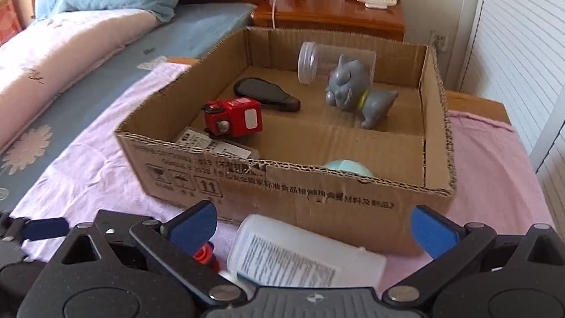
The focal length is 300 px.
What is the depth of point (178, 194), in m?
0.23
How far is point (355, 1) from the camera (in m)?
0.99
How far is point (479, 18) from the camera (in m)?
1.03
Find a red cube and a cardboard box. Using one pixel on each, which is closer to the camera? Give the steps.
Red cube: at (233, 116), depth ≈ 26.2 cm
Cardboard box: at (325, 193), depth ≈ 18.1 cm
Compare the depths: 18.1 < 26.2
Closer to the camera: cardboard box
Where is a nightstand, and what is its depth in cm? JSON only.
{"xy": [333, 12], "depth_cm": 87.2}
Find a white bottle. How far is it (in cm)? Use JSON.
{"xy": [300, 256], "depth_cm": 14.9}
